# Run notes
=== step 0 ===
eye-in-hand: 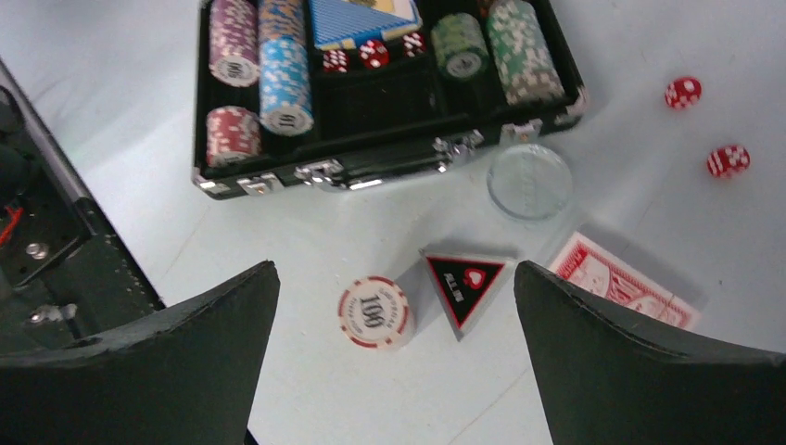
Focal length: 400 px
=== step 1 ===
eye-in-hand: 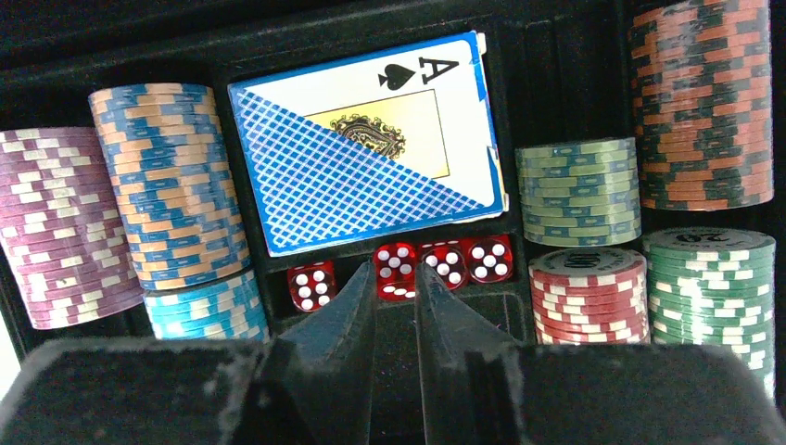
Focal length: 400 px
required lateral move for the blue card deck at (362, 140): left
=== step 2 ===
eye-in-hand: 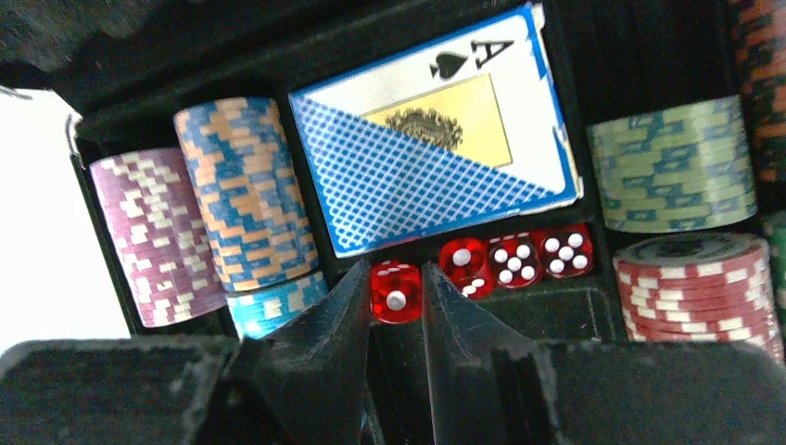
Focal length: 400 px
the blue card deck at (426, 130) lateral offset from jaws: right: 11 mm
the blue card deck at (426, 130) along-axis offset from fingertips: 32 mm
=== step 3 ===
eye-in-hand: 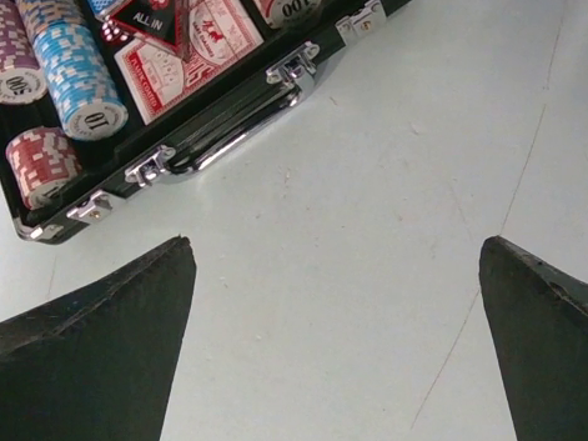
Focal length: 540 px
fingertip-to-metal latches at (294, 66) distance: 175 mm
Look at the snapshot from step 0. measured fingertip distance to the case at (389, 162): 164 mm
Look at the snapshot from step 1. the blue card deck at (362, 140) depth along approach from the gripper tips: 33 mm
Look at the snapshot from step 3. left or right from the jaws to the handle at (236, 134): left
